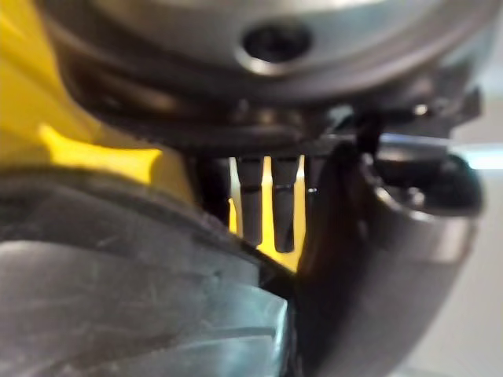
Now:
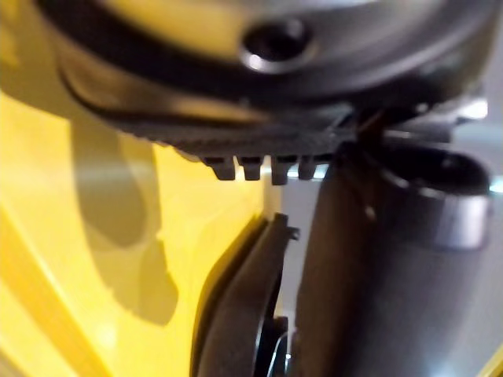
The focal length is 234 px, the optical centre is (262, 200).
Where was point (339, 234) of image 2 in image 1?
on the gripper
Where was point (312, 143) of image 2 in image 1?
on the gripper
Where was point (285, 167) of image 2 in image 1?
on the gripper
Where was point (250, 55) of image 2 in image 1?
moved
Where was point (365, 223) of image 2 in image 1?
on the gripper
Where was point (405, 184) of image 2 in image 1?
on the gripper
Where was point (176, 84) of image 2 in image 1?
on the gripper
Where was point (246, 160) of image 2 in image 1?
on the gripper
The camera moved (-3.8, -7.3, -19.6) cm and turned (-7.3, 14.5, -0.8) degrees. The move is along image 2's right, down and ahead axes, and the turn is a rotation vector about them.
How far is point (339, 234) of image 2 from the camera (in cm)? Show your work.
In image 1: it moves with the camera, so can't triangulate
Depth by eye ≈ 5.9 cm
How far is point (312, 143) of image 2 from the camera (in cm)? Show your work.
In image 1: it moves with the camera, so can't triangulate
Depth by eye ≈ 6.5 cm
